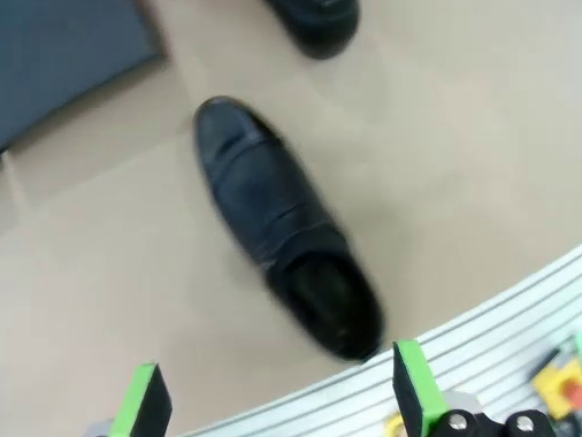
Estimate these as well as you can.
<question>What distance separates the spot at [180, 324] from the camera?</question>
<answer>approx. 0.414 m</answer>
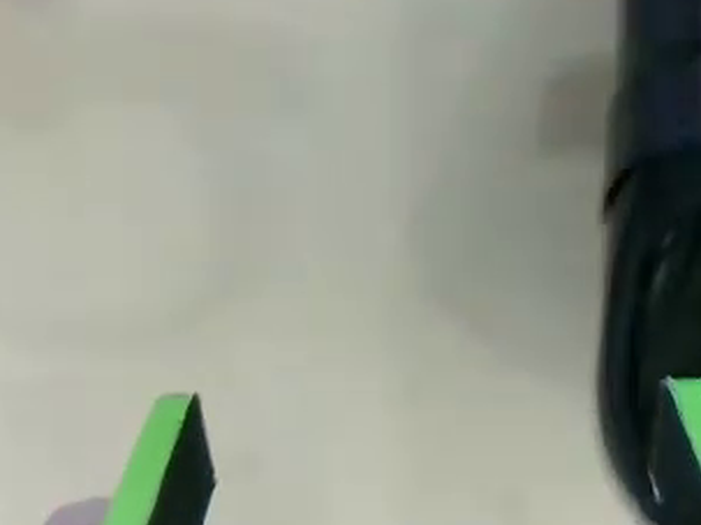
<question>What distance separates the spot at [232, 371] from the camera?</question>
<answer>approx. 0.367 m</answer>
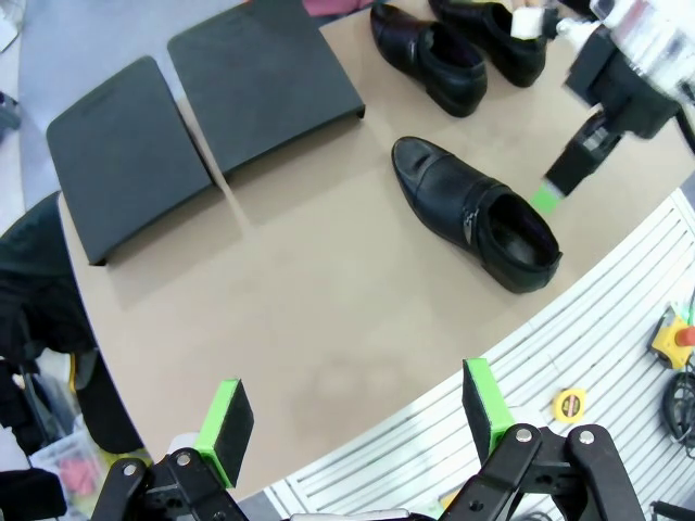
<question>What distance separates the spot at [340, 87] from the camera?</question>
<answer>approx. 0.497 m</answer>
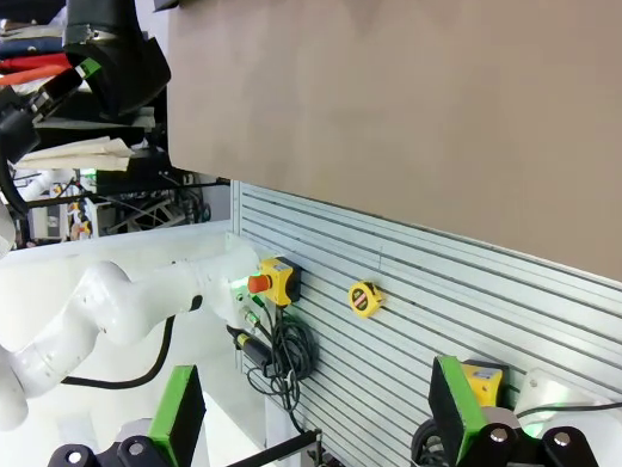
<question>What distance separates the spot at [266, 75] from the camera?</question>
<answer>approx. 0.657 m</answer>
